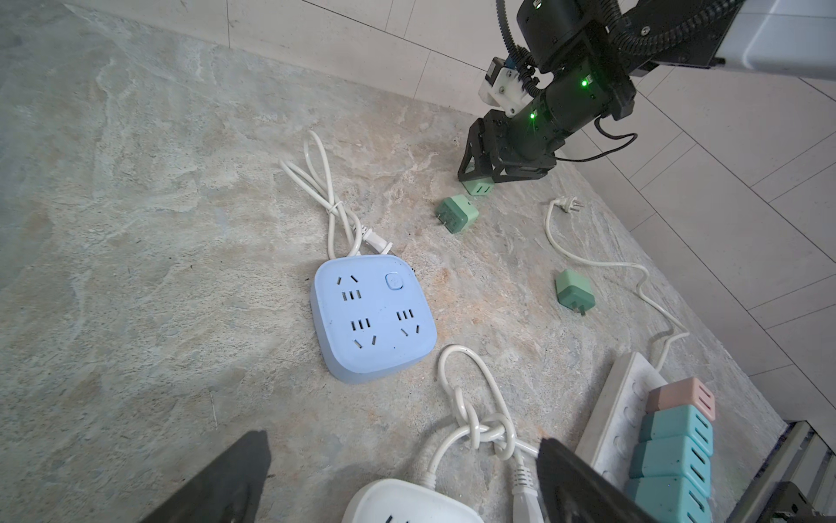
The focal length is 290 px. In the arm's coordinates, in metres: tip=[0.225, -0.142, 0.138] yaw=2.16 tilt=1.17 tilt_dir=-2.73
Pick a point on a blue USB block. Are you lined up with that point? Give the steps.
Blue USB block: pixel (372, 317)
Going straight down, the gripper lands at: (323, 489)
Error right in the picture ~ 0.017 m
Error up in the picture ~ 0.106 m
Picture right, in the arm's axes = (cos(yaw), sin(yaw)) = (cos(2.16), sin(2.16)) = (-0.556, 0.831)
Picture up, in the arm's axes = (-sin(yaw), cos(yaw)) = (-0.831, -0.556)
Move = error right * picture right + error up * picture up = 0.017 * (-0.556, 0.831) + 0.106 * (-0.831, -0.556) = (-0.098, -0.045) m
Target = tip + move = (0.225, -0.142) + (-0.098, -0.045) = (0.127, -0.187) m
Distance to move = sqrt((-0.098)**2 + (-0.045)**2) = 0.108 m
Lined up (within 0.02 m)? 0.108 >= 0.02, so no
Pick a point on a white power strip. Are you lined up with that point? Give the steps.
White power strip: pixel (611, 434)
Going straight down, the gripper lands at: (323, 489)
Error right in the picture ~ 0.258 m
Error up in the picture ~ 0.042 m
Picture right, in the arm's axes = (cos(yaw), sin(yaw)) = (cos(2.16), sin(2.16)) = (-0.556, 0.831)
Picture up, in the arm's axes = (-sin(yaw), cos(yaw)) = (-0.831, -0.556)
Move = error right * picture right + error up * picture up = 0.258 * (-0.556, 0.831) + 0.042 * (-0.831, -0.556) = (-0.178, 0.191) m
Target = tip + move = (0.225, -0.142) + (-0.178, 0.191) = (0.047, 0.049) m
Distance to move = sqrt((-0.178)**2 + 0.191**2) = 0.261 m
Lined up (within 0.02 m)? 0.261 >= 0.02, so no
